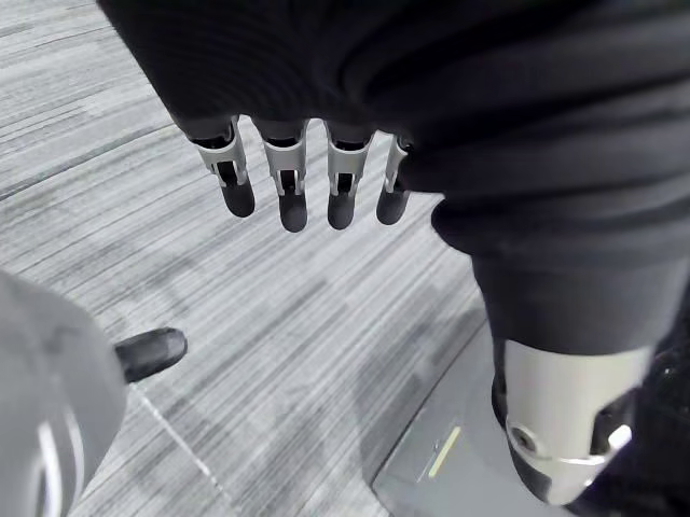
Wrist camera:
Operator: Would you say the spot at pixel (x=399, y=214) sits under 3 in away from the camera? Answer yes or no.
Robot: no
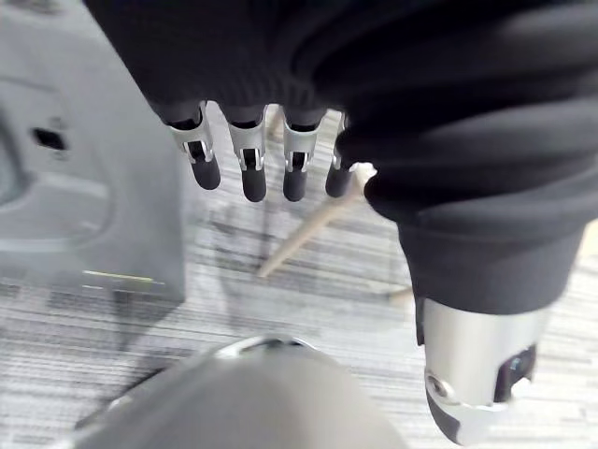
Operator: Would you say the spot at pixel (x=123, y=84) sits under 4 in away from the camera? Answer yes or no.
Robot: no
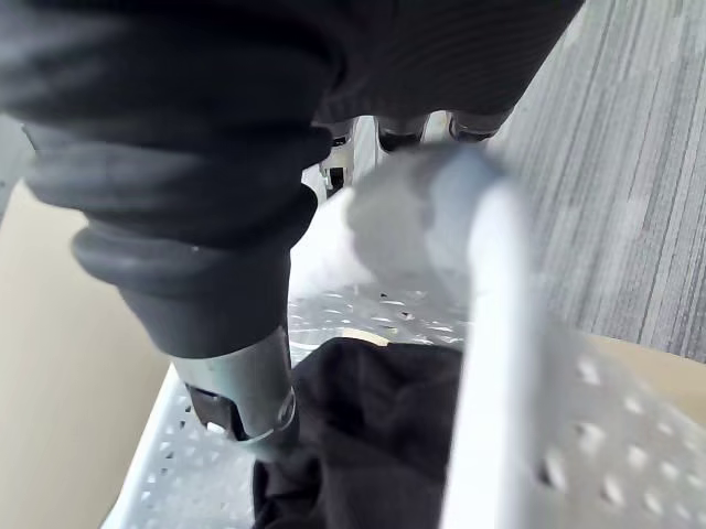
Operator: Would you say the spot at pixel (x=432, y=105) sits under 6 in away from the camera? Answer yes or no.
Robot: yes
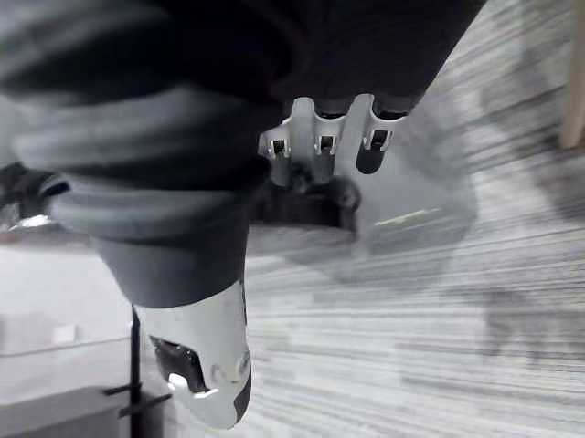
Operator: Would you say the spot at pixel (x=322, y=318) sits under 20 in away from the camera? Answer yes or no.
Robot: no
